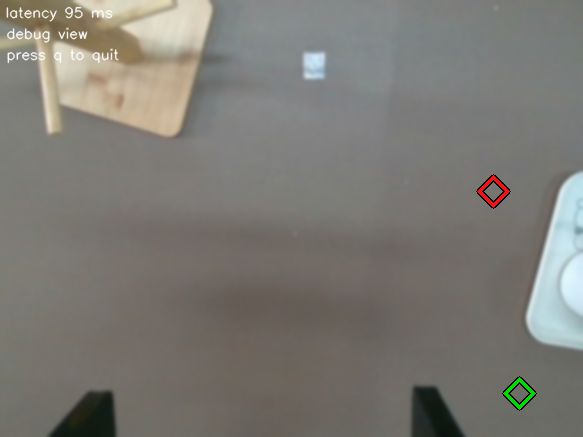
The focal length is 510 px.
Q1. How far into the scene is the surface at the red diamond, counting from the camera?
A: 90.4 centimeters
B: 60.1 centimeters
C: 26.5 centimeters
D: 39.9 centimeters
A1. B

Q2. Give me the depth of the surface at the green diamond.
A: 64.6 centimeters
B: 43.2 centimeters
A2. A

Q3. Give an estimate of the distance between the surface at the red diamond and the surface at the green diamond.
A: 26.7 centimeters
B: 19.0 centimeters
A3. A

